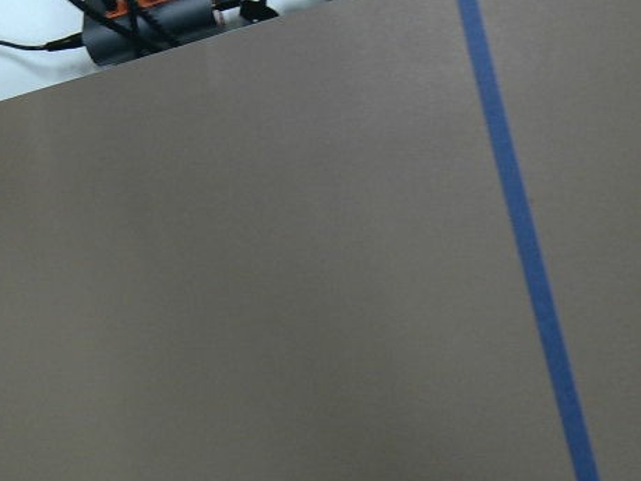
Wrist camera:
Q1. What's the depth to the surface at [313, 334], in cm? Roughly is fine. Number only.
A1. 33

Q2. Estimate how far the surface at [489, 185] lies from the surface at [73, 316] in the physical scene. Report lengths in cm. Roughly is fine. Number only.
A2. 23

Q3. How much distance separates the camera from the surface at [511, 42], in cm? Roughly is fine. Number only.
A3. 33

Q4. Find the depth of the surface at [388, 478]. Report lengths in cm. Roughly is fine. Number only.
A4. 32

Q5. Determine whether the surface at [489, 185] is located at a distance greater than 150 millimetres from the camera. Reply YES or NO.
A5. YES

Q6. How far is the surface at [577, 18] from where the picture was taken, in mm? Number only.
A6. 327

